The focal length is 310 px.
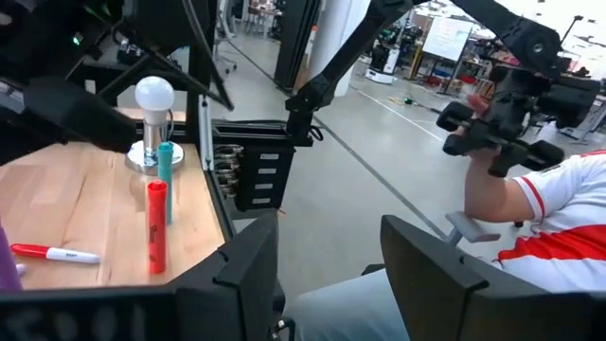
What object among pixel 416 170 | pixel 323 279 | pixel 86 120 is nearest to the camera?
pixel 86 120

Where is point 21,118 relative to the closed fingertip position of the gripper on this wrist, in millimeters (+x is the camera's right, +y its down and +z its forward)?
(-196, -55, 89)

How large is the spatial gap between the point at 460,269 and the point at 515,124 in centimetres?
48.7

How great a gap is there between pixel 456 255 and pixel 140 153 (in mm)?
554

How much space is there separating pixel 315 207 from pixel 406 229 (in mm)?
1835

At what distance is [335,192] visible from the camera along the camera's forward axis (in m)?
2.135

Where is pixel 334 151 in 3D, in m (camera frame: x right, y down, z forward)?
(0.263, -0.201, 2.770)

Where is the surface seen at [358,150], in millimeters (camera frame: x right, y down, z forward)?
(503, -222, 2924)

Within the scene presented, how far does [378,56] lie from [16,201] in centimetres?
558.9

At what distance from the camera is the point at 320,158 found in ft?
8.391

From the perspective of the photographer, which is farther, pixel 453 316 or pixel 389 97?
pixel 389 97

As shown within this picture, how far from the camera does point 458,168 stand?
3.147m

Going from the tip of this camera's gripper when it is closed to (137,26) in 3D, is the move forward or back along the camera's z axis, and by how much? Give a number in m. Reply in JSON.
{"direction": "forward", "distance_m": 0.085}

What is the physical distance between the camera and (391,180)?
2518 millimetres

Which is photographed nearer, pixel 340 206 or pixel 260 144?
pixel 260 144

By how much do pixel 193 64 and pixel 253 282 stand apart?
0.557m

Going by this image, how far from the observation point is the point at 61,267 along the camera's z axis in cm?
32.7

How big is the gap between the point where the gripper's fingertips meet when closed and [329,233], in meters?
1.657

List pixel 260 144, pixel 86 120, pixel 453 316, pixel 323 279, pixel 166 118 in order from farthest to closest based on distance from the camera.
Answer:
pixel 323 279 → pixel 260 144 → pixel 166 118 → pixel 86 120 → pixel 453 316

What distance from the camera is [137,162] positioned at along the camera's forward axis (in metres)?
0.507

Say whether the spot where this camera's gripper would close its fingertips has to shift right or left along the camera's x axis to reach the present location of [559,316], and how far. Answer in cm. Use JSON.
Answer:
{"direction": "right", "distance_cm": 2.4}

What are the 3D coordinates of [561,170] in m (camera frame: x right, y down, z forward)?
(0.522, -0.005, 0.618)

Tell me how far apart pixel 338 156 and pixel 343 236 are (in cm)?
107.5

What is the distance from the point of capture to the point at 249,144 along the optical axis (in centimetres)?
68.7

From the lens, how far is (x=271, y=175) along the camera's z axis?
0.740m

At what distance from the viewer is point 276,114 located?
310.7 centimetres

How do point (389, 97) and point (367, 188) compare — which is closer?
point (367, 188)
